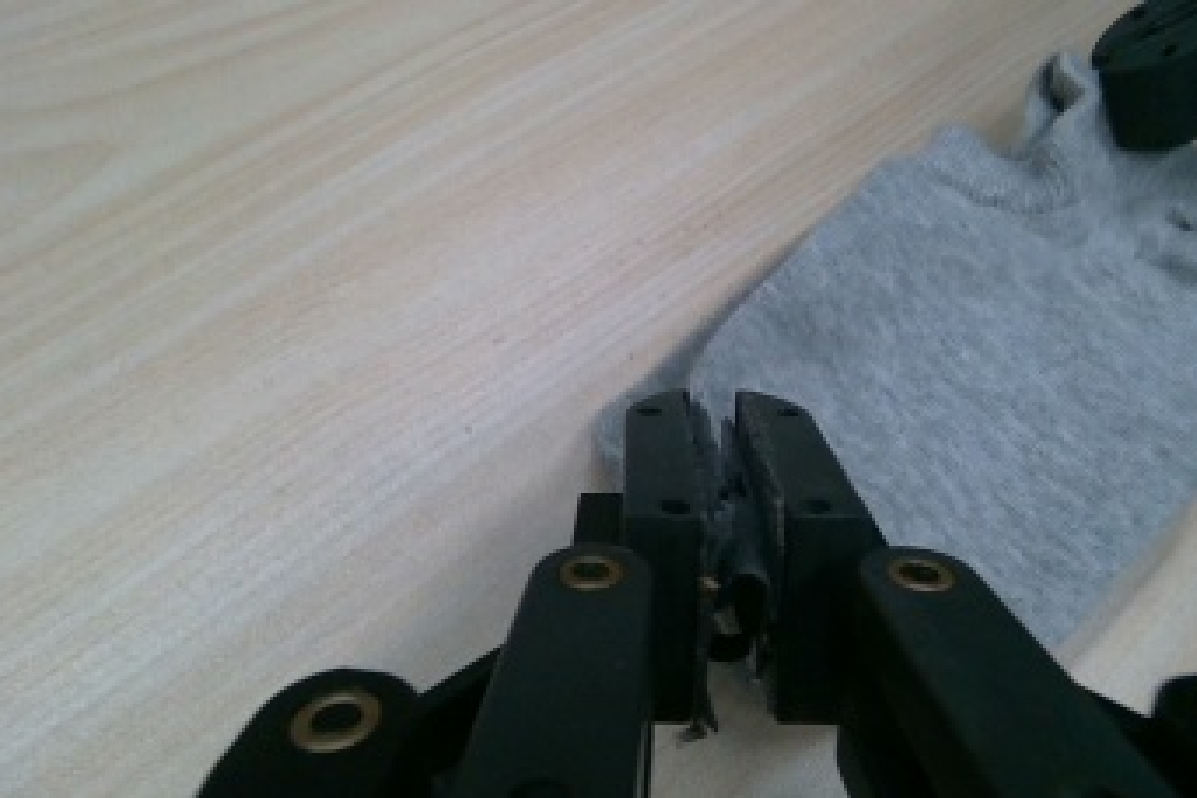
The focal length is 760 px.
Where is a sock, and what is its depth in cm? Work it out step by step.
Pixel: (1016, 323)
Opposite edges: (838, 212), (1195, 489)
Apparent size = sqrt((1195 - 838)**2 + (489 - 212)**2) = 452 px
Actual size ~ 8.3 cm
Depth = focal length * actual size / apparent size = 760 * 8.3 / 452 = 14.0 cm
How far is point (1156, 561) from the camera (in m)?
0.14
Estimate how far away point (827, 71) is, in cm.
19.7
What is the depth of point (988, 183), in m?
0.17
